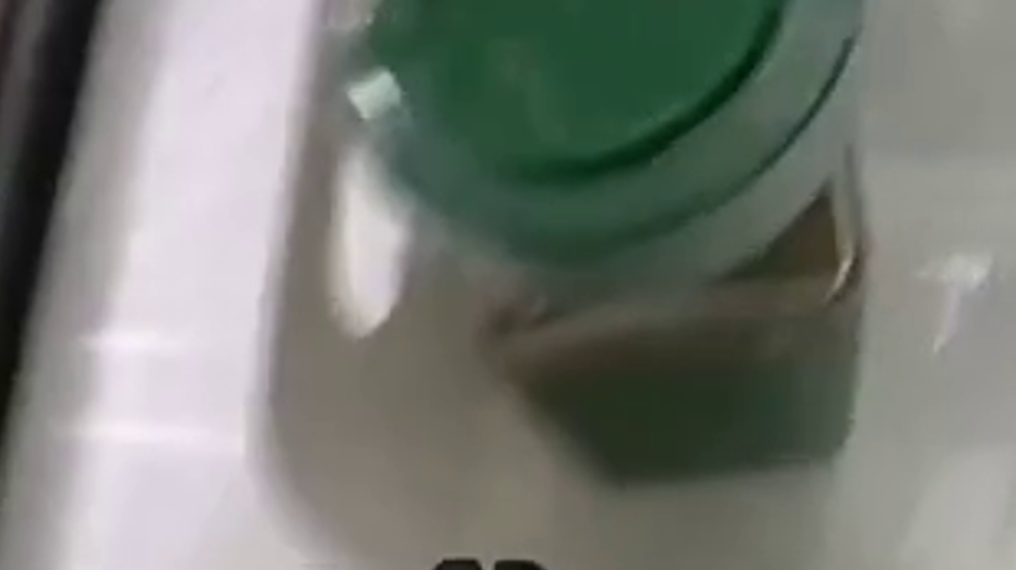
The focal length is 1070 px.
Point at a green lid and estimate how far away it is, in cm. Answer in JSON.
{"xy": [591, 11], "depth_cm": 8.2}
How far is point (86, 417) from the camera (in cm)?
22.9
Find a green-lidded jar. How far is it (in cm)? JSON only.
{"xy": [604, 86], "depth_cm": 8.0}
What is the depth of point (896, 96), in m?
0.182
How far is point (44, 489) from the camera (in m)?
0.228
